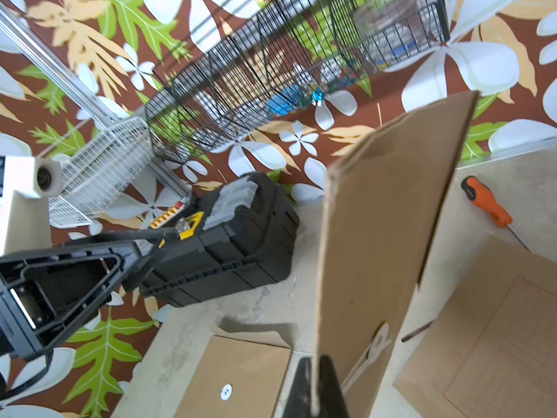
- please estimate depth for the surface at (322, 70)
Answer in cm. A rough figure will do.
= 53
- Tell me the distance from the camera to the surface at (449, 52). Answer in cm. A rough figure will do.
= 44
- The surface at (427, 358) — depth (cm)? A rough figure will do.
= 34
